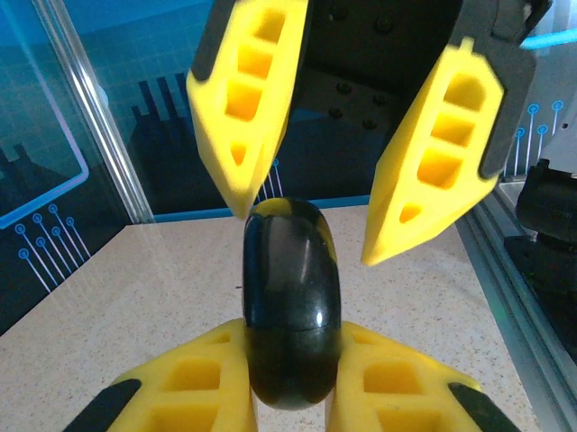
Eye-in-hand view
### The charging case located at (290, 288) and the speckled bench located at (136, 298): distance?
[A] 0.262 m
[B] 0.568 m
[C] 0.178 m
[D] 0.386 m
B

